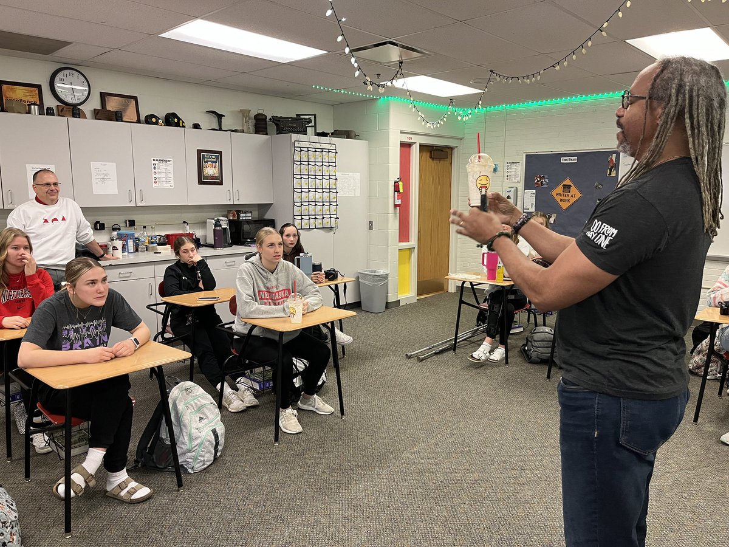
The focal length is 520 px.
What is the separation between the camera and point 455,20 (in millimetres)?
3545

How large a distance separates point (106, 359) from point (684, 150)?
2.35 m

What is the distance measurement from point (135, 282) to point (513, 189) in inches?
204

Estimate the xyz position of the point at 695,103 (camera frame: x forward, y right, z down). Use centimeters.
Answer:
(116, 73, -38)

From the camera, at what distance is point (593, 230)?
46.1 inches

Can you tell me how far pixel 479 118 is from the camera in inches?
301

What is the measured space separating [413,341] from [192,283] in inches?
89.2

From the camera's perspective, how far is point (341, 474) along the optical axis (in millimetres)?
2793

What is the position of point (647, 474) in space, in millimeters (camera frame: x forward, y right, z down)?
(1303, 705, 501)

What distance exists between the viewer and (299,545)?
2230 mm

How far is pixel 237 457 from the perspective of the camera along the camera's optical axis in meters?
2.98

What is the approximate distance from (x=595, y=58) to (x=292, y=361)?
3.70 meters

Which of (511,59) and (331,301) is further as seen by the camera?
(331,301)

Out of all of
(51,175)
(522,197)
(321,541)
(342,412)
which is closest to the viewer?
(321,541)

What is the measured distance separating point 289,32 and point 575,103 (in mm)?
4390

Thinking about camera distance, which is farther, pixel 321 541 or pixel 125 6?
pixel 125 6

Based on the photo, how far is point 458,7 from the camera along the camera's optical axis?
329cm

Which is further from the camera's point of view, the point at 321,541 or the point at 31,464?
the point at 31,464

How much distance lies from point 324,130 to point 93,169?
10.4 feet

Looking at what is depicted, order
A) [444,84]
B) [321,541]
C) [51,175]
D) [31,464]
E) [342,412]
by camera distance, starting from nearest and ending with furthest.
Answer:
[321,541] → [31,464] → [342,412] → [51,175] → [444,84]

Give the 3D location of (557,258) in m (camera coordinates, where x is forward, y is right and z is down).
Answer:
(1.24, 0.46, -0.04)

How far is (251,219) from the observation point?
20.3 ft

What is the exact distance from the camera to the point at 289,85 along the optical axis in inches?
227
